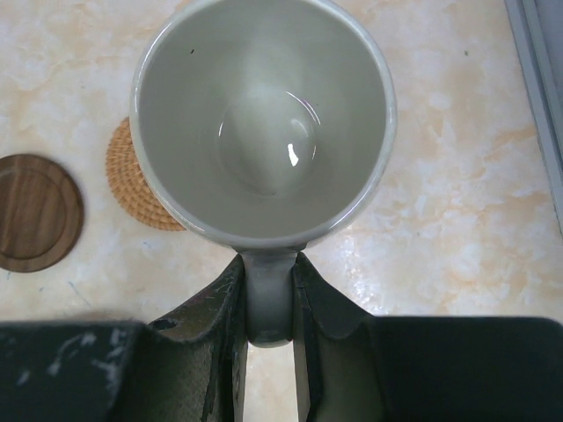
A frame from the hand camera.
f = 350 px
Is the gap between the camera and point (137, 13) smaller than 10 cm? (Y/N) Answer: N
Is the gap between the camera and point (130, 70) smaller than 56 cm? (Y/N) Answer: Y
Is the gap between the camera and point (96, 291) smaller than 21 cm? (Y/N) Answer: N
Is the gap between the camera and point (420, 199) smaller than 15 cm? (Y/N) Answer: N
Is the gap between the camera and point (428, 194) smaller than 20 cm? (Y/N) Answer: N
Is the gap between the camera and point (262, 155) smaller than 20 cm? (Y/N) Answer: Y
